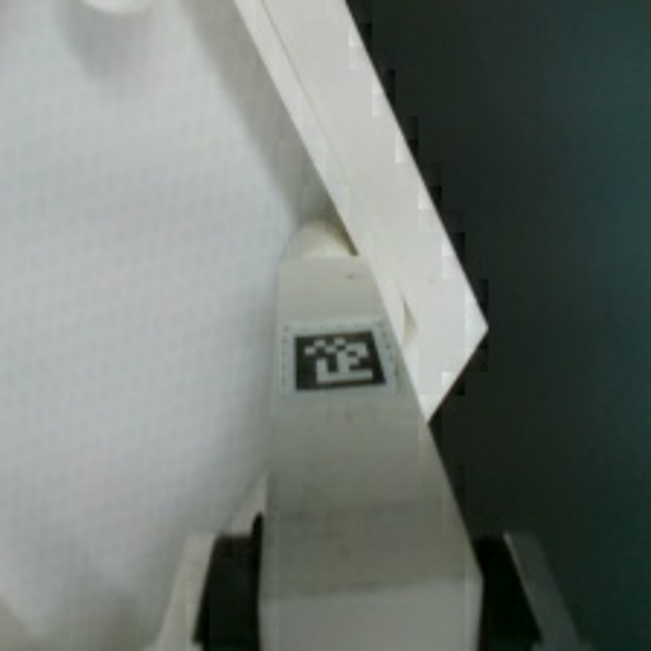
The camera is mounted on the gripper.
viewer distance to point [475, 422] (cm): 21.6
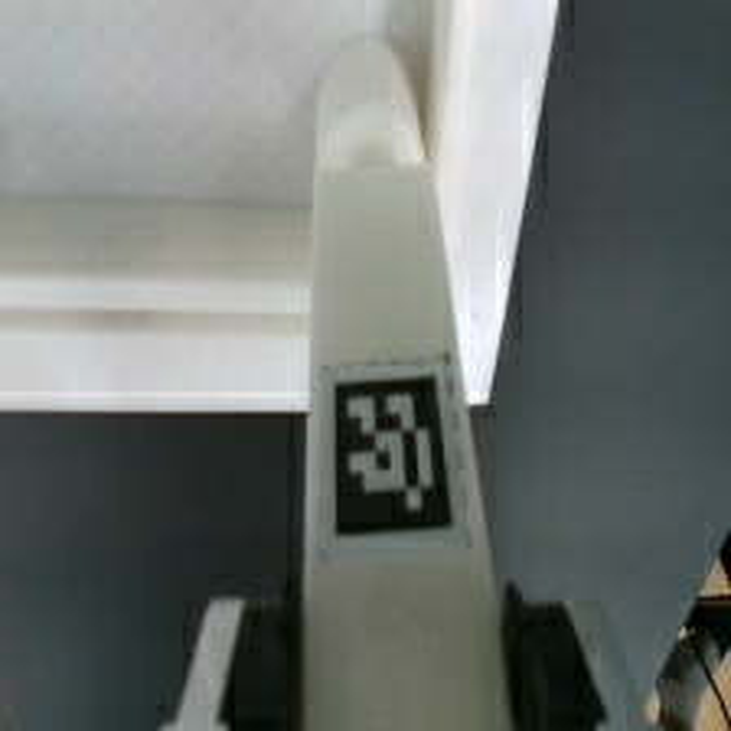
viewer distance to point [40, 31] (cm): 15.4
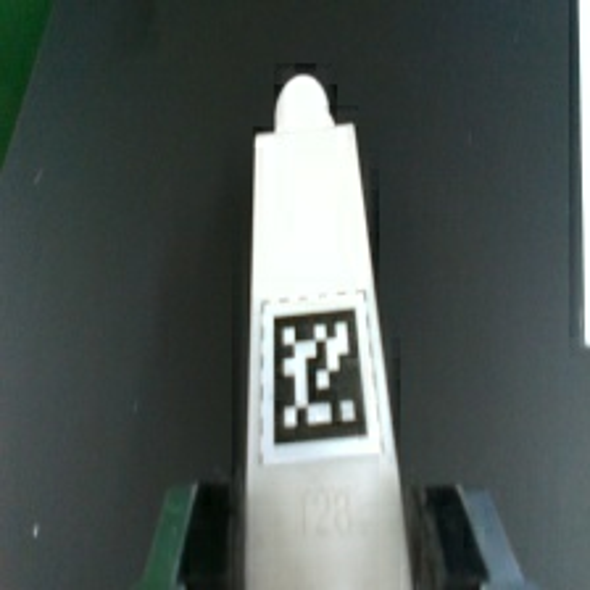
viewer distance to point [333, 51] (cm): 20.1
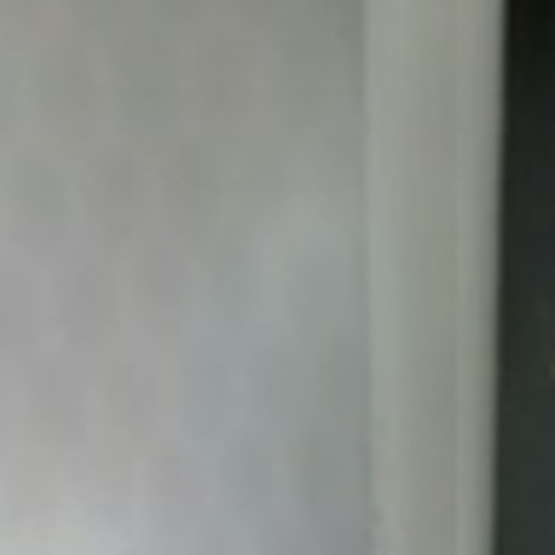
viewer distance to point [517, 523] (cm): 11.0
